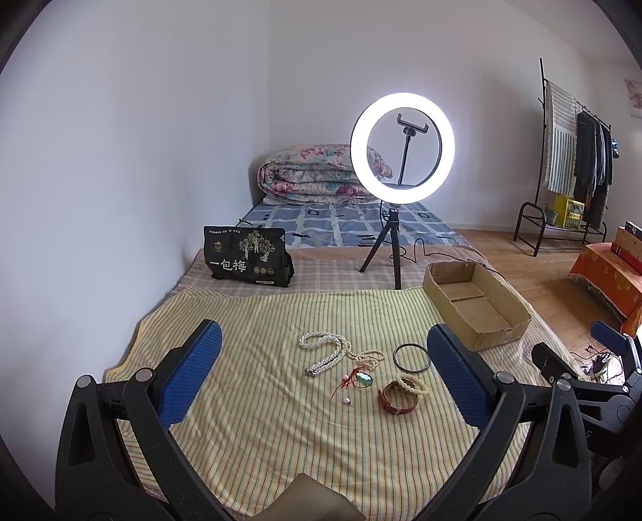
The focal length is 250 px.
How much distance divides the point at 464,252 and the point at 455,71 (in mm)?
1603

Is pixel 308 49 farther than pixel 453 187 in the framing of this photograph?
No

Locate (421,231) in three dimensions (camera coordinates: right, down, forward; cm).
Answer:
(43.3, -9.3, 102.0)

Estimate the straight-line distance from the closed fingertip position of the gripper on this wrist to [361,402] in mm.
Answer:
277

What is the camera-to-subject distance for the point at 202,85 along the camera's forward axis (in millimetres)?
619

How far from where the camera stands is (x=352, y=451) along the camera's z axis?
246 millimetres

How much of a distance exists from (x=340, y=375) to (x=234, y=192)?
94.2cm

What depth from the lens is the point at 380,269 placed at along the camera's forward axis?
688 millimetres

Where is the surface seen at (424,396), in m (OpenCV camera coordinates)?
(0.163, 0.229, 0.319)

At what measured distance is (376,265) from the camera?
0.709m

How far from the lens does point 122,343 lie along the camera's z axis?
14.18 inches

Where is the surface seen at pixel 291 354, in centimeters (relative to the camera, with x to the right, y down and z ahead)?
(-5.4, 18.3, 41.1)

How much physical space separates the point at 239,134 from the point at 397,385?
1172 millimetres

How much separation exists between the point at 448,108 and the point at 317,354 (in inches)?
76.65

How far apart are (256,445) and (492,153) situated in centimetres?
233.0

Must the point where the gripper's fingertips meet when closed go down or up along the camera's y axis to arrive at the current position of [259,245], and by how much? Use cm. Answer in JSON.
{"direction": "up", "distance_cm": 5.0}

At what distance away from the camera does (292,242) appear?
88.3cm

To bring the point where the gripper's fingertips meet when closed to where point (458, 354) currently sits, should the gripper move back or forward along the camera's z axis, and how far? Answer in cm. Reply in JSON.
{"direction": "back", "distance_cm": 5.1}

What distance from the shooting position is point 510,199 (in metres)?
1.769

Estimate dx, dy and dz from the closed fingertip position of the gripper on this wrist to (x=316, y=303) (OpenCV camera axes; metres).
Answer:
(-0.012, 0.079, 0.416)

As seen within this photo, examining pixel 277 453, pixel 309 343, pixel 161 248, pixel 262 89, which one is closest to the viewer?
pixel 277 453

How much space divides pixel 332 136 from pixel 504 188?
1593 mm

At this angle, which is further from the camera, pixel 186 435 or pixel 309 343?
pixel 309 343

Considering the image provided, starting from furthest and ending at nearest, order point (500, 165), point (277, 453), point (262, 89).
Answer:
point (500, 165), point (262, 89), point (277, 453)

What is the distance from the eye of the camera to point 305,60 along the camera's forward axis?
1.371 m

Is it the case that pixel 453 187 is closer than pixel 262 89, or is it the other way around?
pixel 262 89

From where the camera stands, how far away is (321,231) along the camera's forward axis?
3.203 feet
